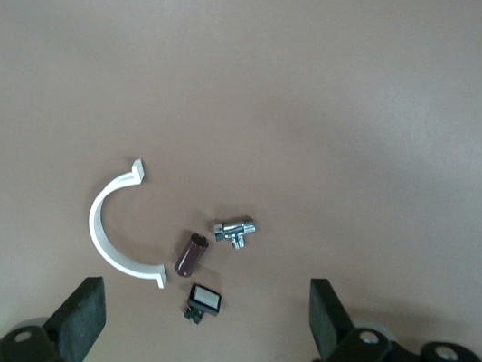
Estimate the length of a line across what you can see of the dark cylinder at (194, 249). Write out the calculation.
Physical size ≈ 6.6 cm
Edges: (180, 274), (202, 236)
Apparent size = sqrt((202 - 180)^2 + (274 - 236)^2) = 44 px
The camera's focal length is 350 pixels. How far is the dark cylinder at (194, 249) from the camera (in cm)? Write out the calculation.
Distance from the camera = focal length * physical size / apparent size = 350 * 6.6 / 44 = 52.5 cm
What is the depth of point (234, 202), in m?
0.50
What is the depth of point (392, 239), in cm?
51.2
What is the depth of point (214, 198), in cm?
50.3
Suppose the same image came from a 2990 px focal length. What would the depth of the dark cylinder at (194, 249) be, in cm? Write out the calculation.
Distance from the camera = focal length * physical size / apparent size = 2990 * 6.6 / 44 = 448.5 cm
